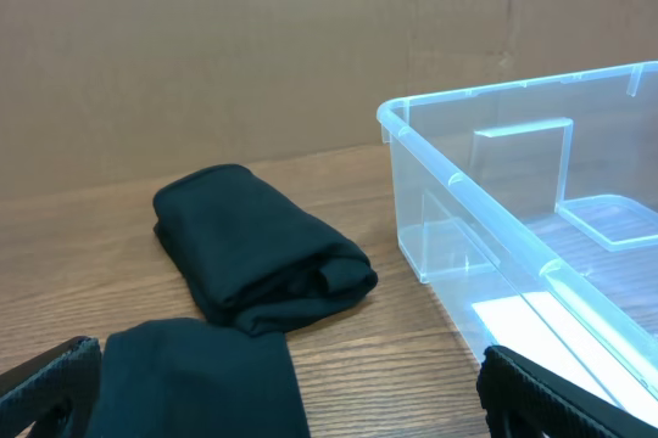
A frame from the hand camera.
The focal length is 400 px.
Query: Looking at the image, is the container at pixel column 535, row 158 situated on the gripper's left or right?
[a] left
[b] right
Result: [b]
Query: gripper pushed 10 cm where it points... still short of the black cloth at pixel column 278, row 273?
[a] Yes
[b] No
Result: [a]
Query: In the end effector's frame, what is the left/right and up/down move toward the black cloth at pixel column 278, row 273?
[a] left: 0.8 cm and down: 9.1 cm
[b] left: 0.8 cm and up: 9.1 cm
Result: [a]
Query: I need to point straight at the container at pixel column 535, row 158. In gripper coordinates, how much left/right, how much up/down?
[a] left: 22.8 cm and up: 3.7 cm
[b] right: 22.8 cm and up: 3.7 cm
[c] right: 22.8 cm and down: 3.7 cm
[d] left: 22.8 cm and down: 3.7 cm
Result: [c]
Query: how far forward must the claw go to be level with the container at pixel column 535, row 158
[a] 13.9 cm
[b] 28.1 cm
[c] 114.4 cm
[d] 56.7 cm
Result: [b]
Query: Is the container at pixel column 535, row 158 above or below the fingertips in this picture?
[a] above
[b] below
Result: [a]
